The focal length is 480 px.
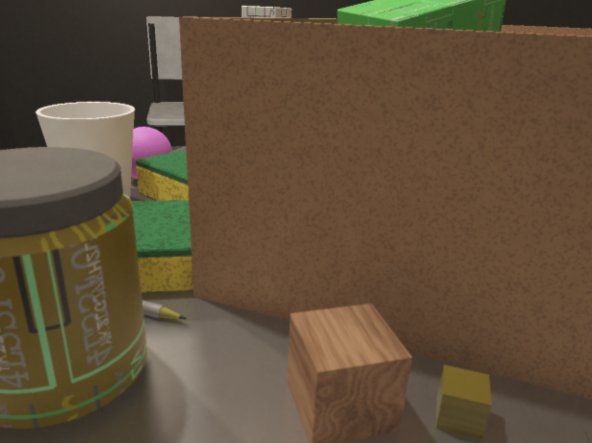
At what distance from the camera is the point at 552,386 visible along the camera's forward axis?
0.825 ft

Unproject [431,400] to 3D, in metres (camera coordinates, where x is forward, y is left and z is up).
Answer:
(0.241, -0.067, -0.089)

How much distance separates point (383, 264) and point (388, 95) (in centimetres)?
8.9

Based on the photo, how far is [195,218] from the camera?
0.969 feet

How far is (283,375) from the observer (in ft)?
0.830

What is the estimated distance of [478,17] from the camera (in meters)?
0.382

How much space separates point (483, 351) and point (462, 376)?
3.8 cm

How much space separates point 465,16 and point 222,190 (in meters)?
0.239

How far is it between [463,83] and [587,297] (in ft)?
0.383

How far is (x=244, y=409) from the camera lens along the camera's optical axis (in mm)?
230

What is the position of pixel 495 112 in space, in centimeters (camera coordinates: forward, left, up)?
(21.5, -8.8, 4.8)

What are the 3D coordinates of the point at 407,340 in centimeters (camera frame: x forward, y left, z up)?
(27.3, -6.3, -6.7)

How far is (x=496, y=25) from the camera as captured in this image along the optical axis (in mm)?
399

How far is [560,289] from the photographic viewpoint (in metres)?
0.232

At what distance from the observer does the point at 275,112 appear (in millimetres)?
252

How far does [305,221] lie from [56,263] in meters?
0.129

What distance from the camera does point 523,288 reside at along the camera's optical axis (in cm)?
23.8

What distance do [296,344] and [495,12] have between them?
1.058ft
